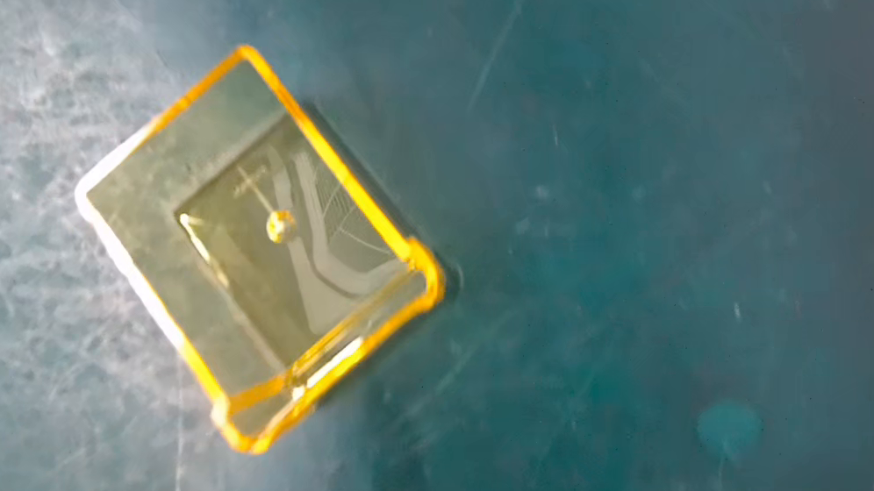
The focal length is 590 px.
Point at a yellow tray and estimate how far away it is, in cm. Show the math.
Pixel: (270, 266)
Opposite edges: (143, 129), (350, 370)
Apparent size = √((350 - 143)² + (370 - 129)²) = 318 px
Actual size ≈ 7.5 cm
Distance = focal length × actual size / apparent size = 590 × 7.5 / 318 = 13.9 cm
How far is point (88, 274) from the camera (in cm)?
14.4
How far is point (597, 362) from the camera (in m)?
0.145
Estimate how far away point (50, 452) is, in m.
0.142
